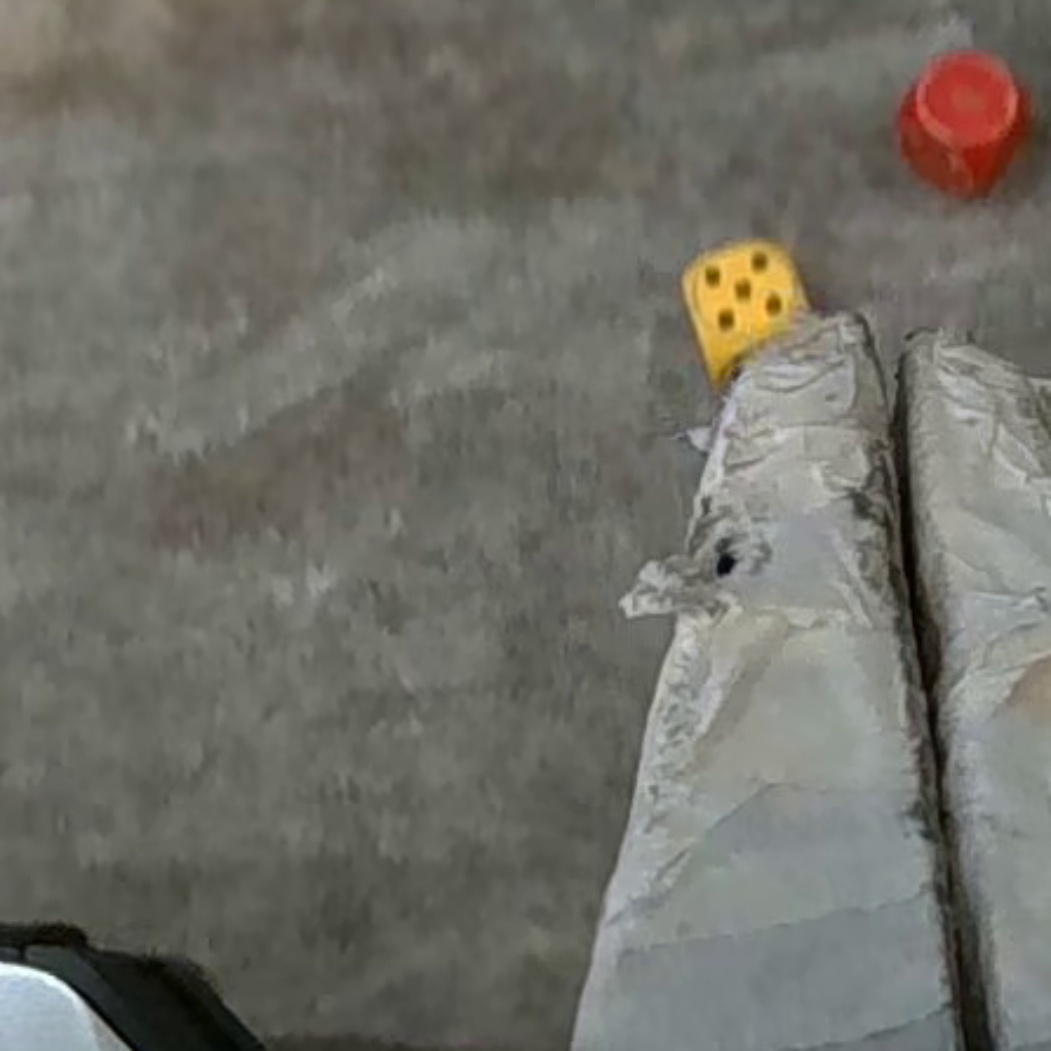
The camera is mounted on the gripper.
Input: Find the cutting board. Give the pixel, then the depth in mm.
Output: I can't spot any cutting board.
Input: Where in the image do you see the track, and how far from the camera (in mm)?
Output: I can't see the track here.
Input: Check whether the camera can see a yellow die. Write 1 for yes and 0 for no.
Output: 1
